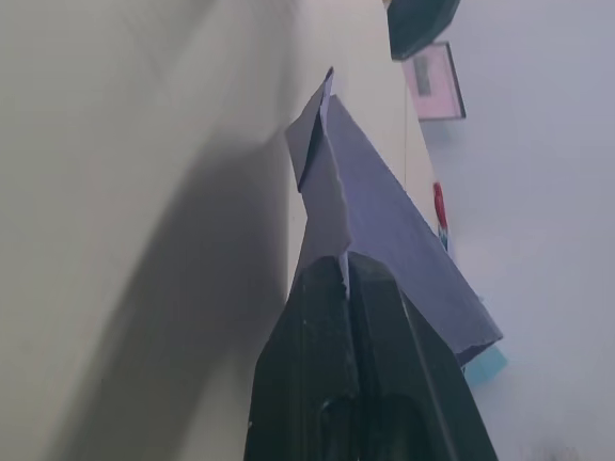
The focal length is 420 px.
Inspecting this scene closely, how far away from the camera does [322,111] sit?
13.4 centimetres

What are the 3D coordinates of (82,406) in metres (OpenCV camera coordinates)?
(-0.044, 0.035, 0.082)

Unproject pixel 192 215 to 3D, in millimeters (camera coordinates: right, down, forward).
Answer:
(-34, -5, 125)

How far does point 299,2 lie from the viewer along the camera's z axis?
24.2cm

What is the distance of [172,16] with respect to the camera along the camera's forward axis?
13.3cm

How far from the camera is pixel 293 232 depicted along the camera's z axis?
0.614 feet

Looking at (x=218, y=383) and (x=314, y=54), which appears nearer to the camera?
(x=218, y=383)

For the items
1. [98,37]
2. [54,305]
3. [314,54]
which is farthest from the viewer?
[314,54]

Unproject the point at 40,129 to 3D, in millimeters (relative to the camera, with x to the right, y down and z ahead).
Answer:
(-56, -21, 86)

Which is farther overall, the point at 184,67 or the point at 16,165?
the point at 184,67

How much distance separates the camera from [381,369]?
6.2 centimetres

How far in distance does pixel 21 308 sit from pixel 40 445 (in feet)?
0.081

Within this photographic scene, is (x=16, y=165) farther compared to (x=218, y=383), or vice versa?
(x=218, y=383)

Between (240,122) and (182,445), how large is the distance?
0.112 meters

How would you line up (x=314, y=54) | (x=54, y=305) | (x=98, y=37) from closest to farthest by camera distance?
(x=54, y=305) < (x=98, y=37) < (x=314, y=54)

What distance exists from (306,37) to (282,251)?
0.141m

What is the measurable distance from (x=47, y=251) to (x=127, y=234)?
0.066ft

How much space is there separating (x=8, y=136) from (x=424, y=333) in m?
0.086

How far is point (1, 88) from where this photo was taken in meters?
0.081

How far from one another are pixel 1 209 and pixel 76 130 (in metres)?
0.026

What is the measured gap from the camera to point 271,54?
7.82 inches

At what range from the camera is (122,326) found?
0.093 meters

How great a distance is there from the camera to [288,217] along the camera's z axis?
7.34 inches
